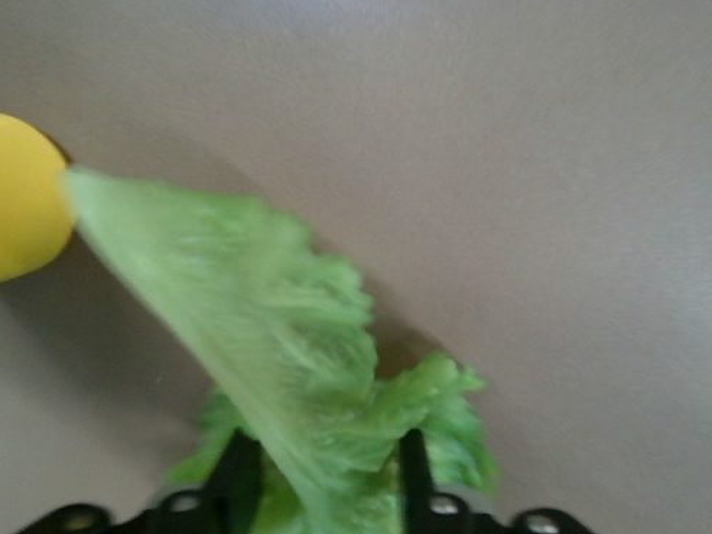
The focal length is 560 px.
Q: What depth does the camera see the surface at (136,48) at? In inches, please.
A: 6.0
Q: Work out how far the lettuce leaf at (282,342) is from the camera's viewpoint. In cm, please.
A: 13.7
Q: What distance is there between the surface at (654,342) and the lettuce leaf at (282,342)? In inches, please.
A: 4.0
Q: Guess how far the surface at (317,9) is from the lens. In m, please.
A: 0.145
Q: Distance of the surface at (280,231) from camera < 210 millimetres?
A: yep
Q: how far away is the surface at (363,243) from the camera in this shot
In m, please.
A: 0.157
